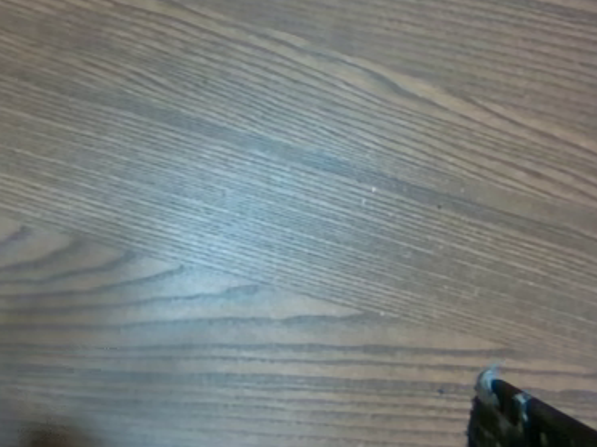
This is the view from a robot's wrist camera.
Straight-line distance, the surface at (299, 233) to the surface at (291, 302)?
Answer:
0.04 metres
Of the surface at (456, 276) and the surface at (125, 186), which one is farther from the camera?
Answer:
the surface at (456, 276)
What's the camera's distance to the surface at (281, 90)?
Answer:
0.34 metres
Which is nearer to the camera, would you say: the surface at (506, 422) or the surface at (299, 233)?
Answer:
the surface at (506, 422)
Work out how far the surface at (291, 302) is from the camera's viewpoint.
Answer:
0.33 metres
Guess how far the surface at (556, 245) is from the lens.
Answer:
0.39 metres
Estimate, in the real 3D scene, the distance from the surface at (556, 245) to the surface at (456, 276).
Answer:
0.08 metres
